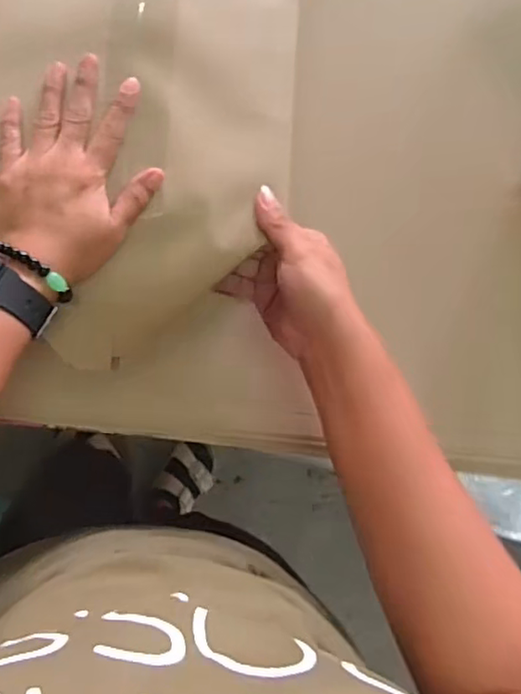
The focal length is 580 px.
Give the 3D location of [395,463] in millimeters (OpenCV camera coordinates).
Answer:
(73, 64, 367)

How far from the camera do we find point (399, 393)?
370 millimetres

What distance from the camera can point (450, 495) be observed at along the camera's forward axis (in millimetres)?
360

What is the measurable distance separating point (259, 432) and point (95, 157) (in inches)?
9.49

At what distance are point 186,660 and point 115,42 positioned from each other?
1.221 feet

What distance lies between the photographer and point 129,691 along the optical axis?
218 mm

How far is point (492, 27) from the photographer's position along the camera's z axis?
0.507 meters

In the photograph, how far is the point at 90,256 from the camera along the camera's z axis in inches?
14.47

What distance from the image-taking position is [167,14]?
39.1cm

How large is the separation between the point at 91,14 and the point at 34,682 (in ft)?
1.289

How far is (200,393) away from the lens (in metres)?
0.463

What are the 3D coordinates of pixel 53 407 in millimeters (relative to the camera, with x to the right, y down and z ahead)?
(-158, 42, 421)

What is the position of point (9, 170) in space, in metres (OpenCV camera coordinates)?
(-0.168, -0.118, 0.354)

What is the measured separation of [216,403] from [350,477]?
0.425 feet

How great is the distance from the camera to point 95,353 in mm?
409

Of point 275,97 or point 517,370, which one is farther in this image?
point 517,370

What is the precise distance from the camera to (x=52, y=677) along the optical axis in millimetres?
213

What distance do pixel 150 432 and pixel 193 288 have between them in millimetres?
123
